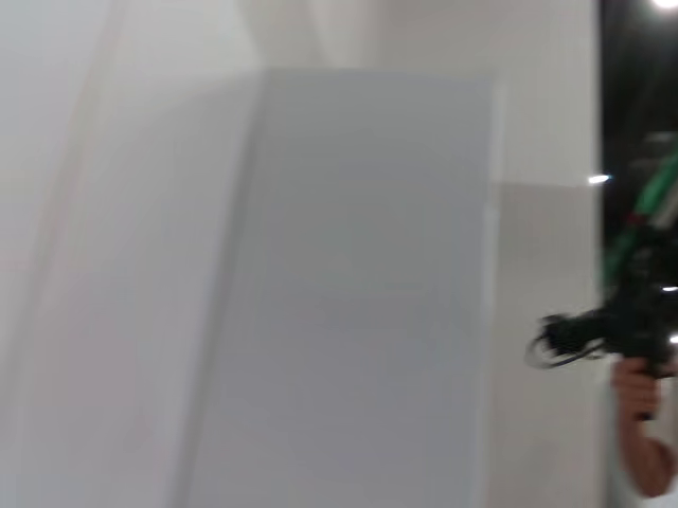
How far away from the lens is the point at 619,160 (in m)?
4.686

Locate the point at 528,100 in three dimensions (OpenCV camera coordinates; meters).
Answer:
(0.641, -0.514, 2.126)

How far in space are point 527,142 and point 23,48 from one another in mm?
1802

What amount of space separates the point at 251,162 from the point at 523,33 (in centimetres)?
156.8

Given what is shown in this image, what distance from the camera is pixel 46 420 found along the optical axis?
1.867 ft

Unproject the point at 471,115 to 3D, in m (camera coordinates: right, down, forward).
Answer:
(0.210, -0.212, 0.973)

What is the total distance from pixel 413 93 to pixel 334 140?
0.143 metres

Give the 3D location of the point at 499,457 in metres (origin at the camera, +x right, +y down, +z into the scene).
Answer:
(0.472, 0.569, 1.836)

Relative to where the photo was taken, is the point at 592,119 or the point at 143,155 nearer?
the point at 143,155

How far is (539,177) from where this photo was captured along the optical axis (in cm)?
203.7

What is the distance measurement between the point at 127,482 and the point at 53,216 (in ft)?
1.060

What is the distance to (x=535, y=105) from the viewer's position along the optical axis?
2118mm

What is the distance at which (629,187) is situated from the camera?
476.2 cm

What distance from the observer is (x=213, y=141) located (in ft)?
2.881

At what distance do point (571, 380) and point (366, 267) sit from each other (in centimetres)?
120.7

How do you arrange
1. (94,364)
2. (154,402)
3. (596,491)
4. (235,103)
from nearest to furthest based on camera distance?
(94,364)
(154,402)
(235,103)
(596,491)

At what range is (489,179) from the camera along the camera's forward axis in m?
0.937

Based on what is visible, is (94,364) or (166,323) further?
(166,323)

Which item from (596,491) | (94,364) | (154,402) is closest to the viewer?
(94,364)

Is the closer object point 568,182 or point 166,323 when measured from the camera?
point 166,323

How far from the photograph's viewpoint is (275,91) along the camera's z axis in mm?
1032

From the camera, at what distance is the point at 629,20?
352.4 centimetres

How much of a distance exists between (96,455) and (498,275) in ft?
4.988
